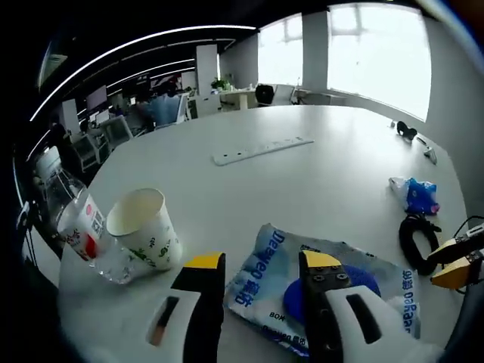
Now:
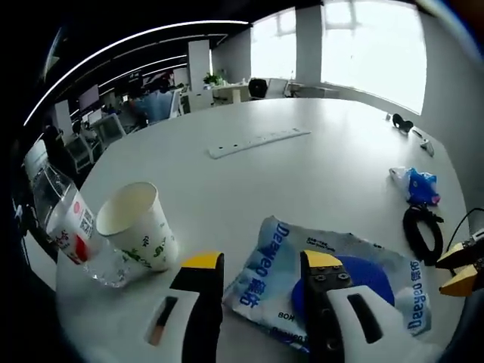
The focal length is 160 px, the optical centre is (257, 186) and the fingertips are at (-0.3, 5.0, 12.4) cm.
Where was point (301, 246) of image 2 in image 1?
[295, 251]
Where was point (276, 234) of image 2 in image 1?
[272, 241]
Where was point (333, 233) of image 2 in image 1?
[327, 241]
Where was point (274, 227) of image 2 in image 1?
[270, 234]
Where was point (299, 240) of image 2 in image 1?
[293, 246]
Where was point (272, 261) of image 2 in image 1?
[267, 265]
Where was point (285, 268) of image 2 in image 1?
[279, 272]
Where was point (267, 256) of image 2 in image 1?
[262, 260]
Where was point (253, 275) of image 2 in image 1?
[248, 277]
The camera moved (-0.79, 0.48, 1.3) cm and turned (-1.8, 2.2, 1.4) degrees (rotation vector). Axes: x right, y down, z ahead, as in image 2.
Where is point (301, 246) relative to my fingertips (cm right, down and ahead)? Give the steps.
Match in image 1: (295, 251)
Lens distortion: small
Without the rotation = (295, 251) rotated by (1.8, -2.2, -1.4) degrees = (290, 244)
Shift in x = 290 - 301 = -11 px
Pixels from centre = 290 - 257 = 33 px
Depth = (focal length × move right - pixels from centre × move ahead) / shift = (160 × (-0.79) - 33 × 1.3) / (-11) = (-126.4 - 42.9) / (-11) = -169.3 / (-11) = 15.4 cm
Right of the camera ≈ 4.6 cm
Down from the camera ≈ 6.2 cm
From the fingertips = (right, down, depth) - fingertips = (4.6, 6.2, 15.4) - (-0.3, 5.0, 12.4) = (4.9, 1.2, 3.0) cm
Between the fingers? no
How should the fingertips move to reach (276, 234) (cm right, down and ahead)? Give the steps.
Match in image 1: (272, 241)
Lens distortion: small
Without the rotation = (272, 241) rotated by (1.8, -2.2, -1.4) degrees = (267, 235)
Shift in x = 267 - 276 = -9 px, too small to triangulate
Estimated depth ≈ 15.6 cm
Right of the camera ≈ 2.0 cm
Down from the camera ≈ 4.9 cm
From the fingertips = (right, down, depth) - fingertips = (2.0, 4.9, 15.6) - (-0.3, 5.0, 12.4) = (2.3, -0.1, 3.2) cm
Between the fingers? no
